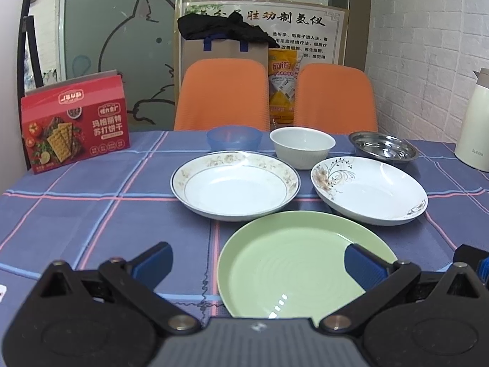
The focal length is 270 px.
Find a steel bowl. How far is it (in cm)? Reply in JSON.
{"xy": [388, 149], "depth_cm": 49.6}
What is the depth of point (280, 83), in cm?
130.4
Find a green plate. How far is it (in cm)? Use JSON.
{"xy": [281, 266], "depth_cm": 25.6}
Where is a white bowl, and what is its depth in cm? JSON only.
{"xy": [317, 142], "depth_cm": 49.2}
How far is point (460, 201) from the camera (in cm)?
37.8
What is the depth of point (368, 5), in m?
1.189
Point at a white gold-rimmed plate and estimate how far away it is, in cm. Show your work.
Position in the image: (222, 186)
Edge pixels: (170, 186), (299, 186)
Apparent size = 299 - 170 = 129 px
True size: about 17.1 cm
Distance from the camera = focal length * true size / apparent size = 270 * 17.1 / 129 = 35.8 cm
